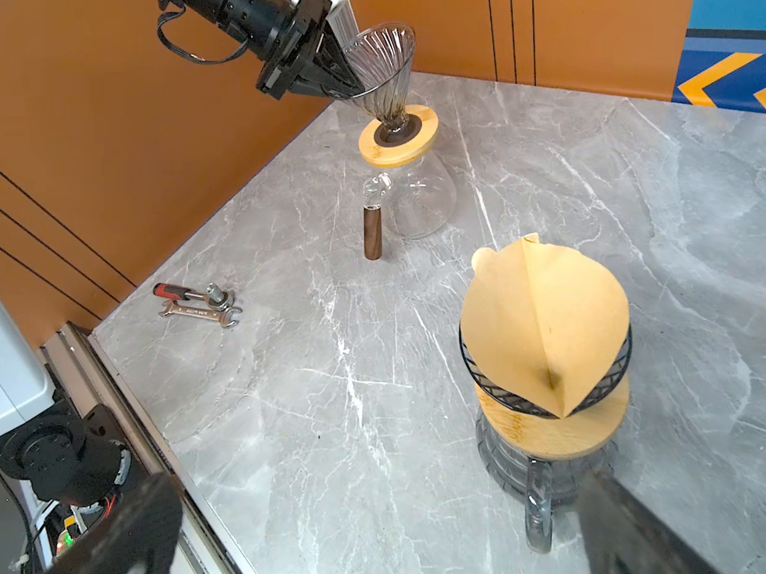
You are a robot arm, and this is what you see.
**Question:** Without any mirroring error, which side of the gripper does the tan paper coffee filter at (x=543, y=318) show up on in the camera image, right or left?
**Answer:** Right.

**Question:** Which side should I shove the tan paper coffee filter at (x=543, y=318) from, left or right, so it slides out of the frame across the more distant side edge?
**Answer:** Right.

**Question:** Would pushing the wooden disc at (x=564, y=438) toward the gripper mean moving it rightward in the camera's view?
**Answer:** No.

